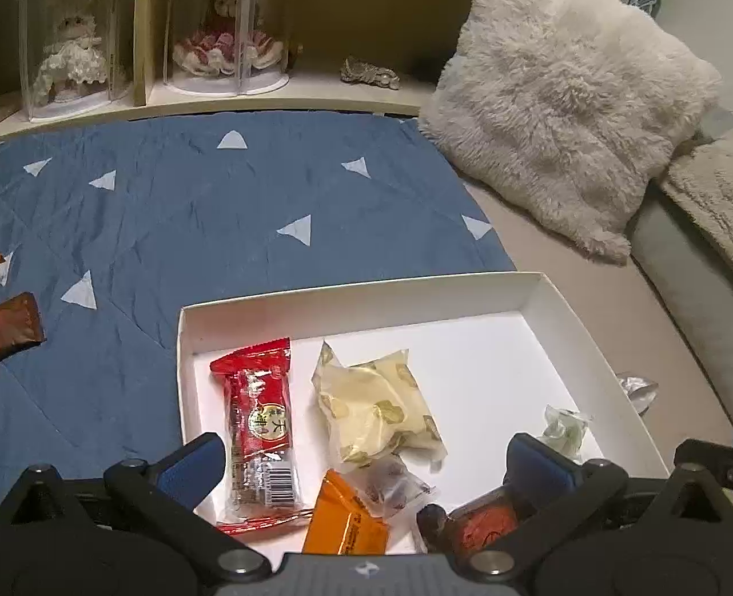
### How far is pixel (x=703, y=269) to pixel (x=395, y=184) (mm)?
438 millimeters

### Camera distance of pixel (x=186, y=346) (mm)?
271 millimeters

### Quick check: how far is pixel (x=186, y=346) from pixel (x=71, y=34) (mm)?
518 millimeters

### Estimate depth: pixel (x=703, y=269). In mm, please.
454 millimeters

